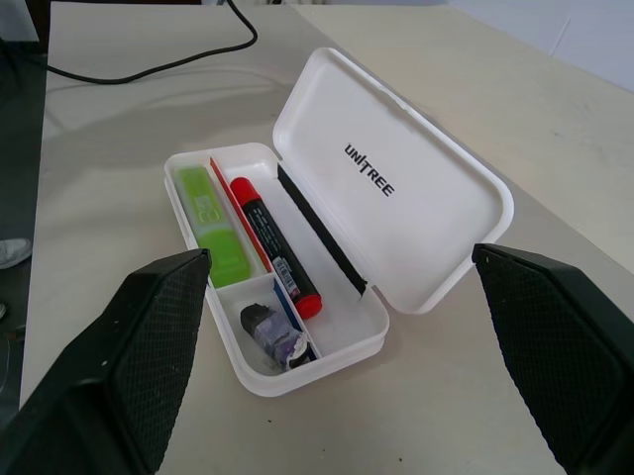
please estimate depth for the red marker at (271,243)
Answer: roughly 236 millimetres
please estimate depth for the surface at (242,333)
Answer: roughly 216 millimetres
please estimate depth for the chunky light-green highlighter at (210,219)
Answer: roughly 246 millimetres
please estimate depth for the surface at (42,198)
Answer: roughly 270 millimetres
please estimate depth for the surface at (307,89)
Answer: roughly 304 millimetres
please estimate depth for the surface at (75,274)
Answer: roughly 230 millimetres
